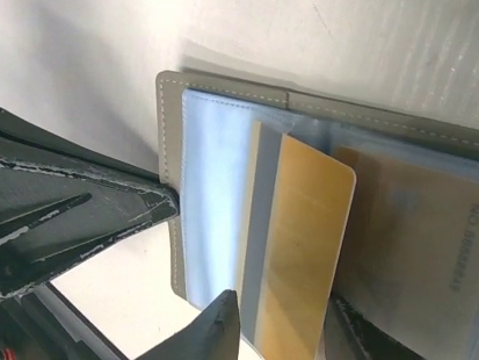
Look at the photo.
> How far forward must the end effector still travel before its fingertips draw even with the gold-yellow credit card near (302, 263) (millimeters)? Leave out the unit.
7
